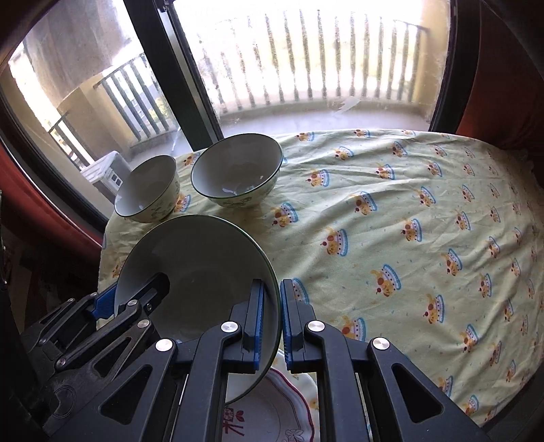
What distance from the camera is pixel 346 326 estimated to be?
0.206 meters

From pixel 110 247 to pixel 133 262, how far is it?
26.5cm

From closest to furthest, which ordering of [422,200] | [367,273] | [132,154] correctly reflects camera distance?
[367,273], [422,200], [132,154]

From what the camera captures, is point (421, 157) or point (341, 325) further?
point (421, 157)

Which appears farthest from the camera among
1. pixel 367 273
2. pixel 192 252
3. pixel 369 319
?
pixel 367 273

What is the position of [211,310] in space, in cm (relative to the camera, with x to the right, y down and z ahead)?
(-4.3, 5.7, 14.2)

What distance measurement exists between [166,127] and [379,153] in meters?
2.256

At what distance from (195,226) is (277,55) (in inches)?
19.86

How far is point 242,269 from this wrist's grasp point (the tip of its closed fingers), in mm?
23

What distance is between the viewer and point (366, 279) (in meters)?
0.228

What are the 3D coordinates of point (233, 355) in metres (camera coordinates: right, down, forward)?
(-0.013, 0.043, 0.064)

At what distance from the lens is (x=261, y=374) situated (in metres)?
0.090

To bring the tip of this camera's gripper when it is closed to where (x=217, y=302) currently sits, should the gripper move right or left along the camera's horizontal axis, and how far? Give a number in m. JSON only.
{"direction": "left", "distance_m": 0.039}

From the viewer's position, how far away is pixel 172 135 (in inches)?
72.11

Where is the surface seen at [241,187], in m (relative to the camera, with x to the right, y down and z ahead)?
(-0.041, -0.066, 0.292)

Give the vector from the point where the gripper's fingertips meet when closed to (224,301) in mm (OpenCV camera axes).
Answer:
(-33, 12, 12)

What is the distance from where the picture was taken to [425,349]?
0.169m

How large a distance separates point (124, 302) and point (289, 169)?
0.294 m

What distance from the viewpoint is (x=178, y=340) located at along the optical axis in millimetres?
134

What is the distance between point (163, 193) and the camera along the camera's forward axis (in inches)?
10.08

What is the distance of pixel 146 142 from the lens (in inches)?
76.50

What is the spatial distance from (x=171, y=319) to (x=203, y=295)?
34 mm

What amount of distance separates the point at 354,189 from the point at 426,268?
0.509 ft

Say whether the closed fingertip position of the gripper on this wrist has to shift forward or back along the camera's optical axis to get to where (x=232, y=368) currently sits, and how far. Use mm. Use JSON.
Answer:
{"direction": "back", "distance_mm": 67}

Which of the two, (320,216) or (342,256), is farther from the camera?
(320,216)

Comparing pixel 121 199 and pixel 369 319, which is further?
pixel 121 199

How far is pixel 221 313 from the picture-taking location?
0.461ft
